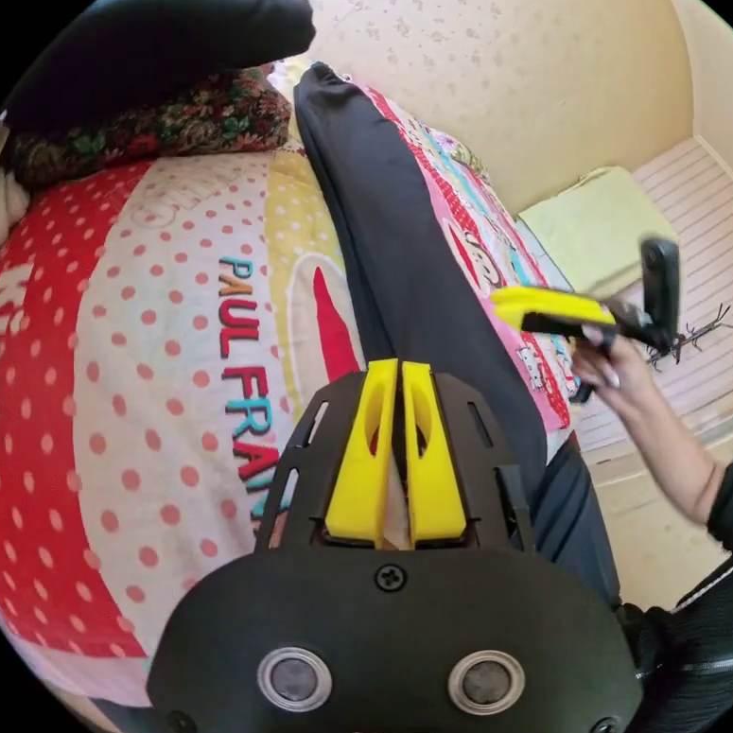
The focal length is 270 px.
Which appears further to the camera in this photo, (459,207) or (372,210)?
(459,207)

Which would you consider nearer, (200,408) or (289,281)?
(200,408)

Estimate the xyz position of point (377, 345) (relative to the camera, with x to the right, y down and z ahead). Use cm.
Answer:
(0.9, -1.7, 21.1)

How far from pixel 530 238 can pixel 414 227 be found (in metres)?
2.438

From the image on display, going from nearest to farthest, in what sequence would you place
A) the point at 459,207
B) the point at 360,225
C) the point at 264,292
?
the point at 264,292
the point at 360,225
the point at 459,207

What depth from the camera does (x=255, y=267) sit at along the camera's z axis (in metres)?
0.176

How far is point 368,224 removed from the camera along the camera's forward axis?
0.906ft

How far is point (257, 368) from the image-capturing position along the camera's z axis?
0.475ft

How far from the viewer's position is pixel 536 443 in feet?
0.962

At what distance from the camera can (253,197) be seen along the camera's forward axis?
0.205m

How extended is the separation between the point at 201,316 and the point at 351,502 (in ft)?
0.434

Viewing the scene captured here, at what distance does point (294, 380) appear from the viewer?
0.156 m

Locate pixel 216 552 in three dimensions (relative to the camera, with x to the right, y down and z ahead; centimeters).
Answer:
(-6.9, 8.0, 9.1)

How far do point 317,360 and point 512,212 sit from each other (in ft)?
9.045

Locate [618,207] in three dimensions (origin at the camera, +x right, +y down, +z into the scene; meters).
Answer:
(2.160, -1.451, 1.403)

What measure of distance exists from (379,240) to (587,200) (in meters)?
2.756

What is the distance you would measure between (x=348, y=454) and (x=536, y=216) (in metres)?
2.848

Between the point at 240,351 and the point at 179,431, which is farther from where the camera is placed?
the point at 240,351

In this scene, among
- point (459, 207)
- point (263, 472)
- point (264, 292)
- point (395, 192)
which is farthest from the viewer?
point (459, 207)

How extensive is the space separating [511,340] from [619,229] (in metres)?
2.412

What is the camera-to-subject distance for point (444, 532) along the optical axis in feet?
0.190

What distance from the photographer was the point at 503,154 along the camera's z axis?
144.1 centimetres

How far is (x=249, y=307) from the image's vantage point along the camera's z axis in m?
0.159
